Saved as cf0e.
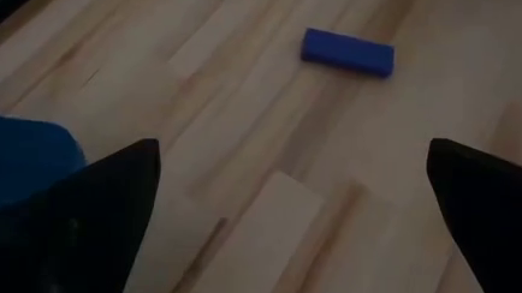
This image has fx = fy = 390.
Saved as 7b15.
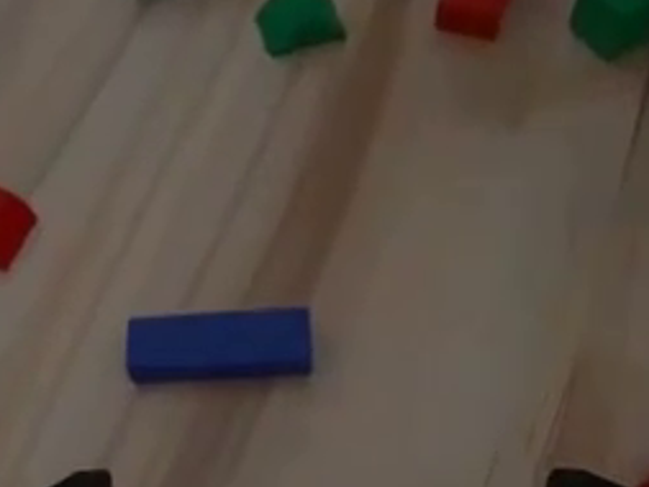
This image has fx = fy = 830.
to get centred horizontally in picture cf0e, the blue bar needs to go left.
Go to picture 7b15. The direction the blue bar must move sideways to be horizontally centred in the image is right.
